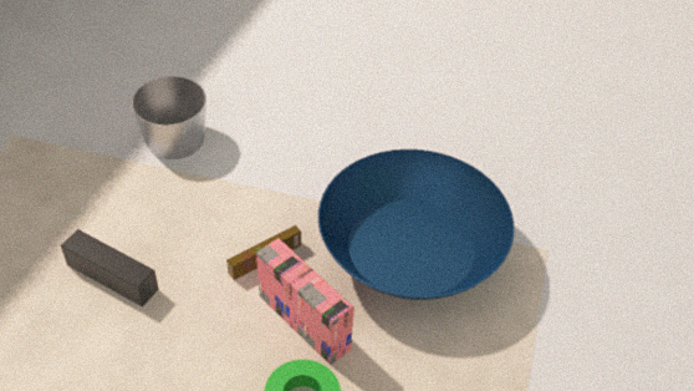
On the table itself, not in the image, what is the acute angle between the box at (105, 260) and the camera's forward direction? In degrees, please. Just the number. 62
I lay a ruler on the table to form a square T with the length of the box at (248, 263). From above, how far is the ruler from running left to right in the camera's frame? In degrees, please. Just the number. 52
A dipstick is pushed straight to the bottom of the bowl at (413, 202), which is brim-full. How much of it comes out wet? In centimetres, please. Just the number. 4.0
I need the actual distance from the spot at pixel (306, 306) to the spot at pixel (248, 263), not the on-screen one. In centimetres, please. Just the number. 10.1
